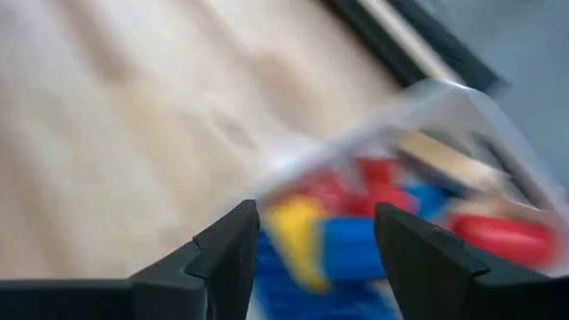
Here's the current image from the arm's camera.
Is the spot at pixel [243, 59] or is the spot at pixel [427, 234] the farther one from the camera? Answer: The spot at pixel [243, 59].
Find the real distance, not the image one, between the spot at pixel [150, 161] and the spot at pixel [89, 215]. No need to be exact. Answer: 66 millimetres.
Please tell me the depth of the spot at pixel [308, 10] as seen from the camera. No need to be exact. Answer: 289 millimetres.
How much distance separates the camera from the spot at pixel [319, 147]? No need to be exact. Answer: 267 millimetres.
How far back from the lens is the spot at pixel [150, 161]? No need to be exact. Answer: 268 millimetres.
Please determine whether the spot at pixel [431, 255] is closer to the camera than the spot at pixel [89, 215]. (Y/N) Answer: Y.
